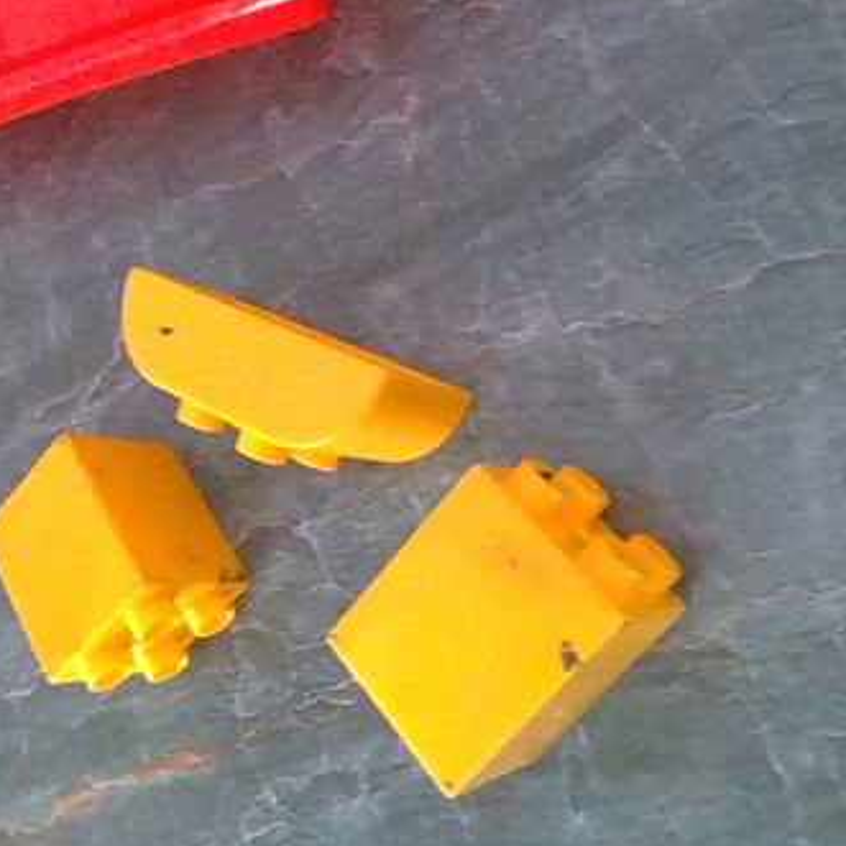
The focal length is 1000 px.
With respect to the yellow studded lego seen at (111, 553), does a leftward slide of the gripper in the camera image move it toward it or away from it?
A. away from it
B. toward it
Answer:
B. toward it
If you rotated this photo by 180 degrees, would the yellow studded lego seen at (111, 553) be the higher of the two, compared with the yellow block seen at (310, 399)?
A. no
B. yes
Answer:
B. yes
If the image gets a direction arrow showing which way the yellow studded lego seen at (111, 553) must move to reach the gripper, does it point right or left?
A. right
B. left
Answer:
A. right
If a printer prints this photo starting from its top edge, which of the yellow block seen at (310, 399) or the yellow studded lego seen at (111, 553) gets printed first?
A. the yellow studded lego
B. the yellow block
Answer:
B. the yellow block
